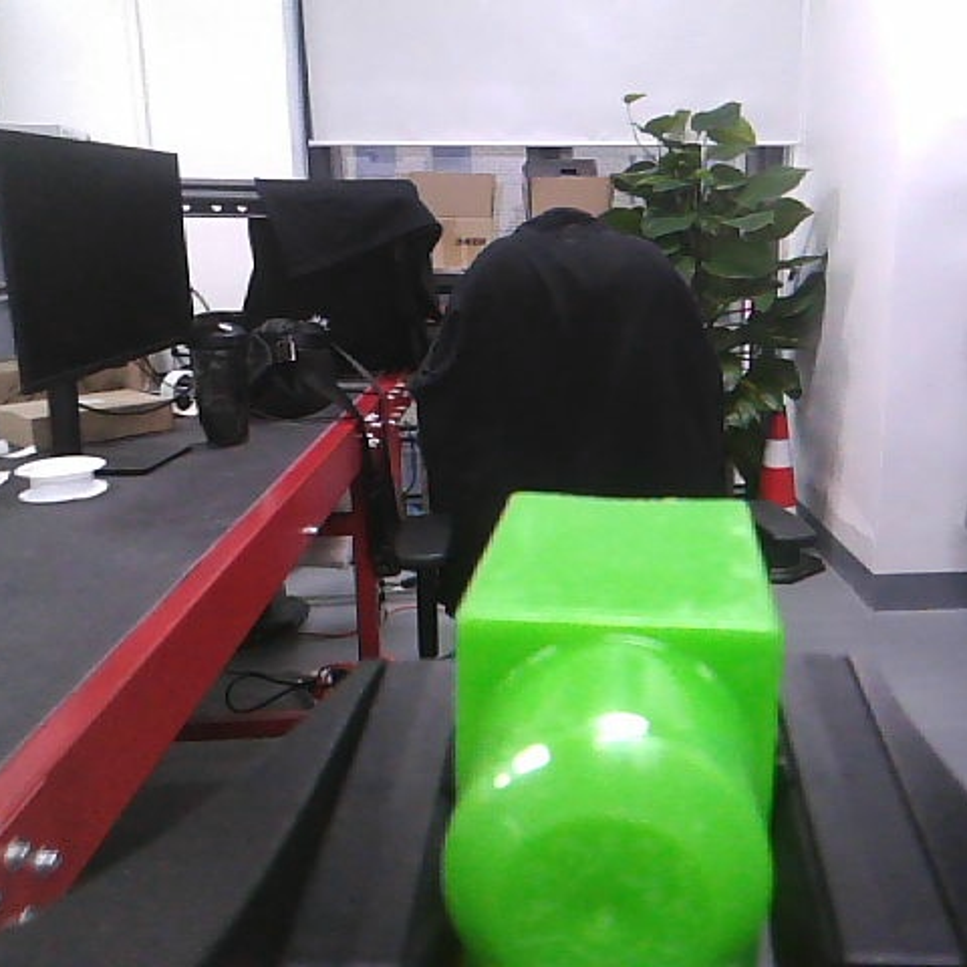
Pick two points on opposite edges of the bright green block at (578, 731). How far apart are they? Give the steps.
Physical size ≈ 2.8 cm
Opposite edges: (458, 726), (774, 741)
Size in the image = √((774 - 458)² + (741 - 726)²) = 316 px
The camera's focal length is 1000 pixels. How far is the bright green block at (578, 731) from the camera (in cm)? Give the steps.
Distance from the camera = focal length × physical size / size in the image = 1000 × 2.8 / 316 = 8.9 cm
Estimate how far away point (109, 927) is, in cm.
6.8
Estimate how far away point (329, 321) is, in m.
2.209
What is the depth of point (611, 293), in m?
1.773
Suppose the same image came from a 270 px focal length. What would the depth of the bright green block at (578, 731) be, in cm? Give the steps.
Distance from the camera = focal length × physical size / size in the image = 270 × 2.8 / 316 = 2.4 cm
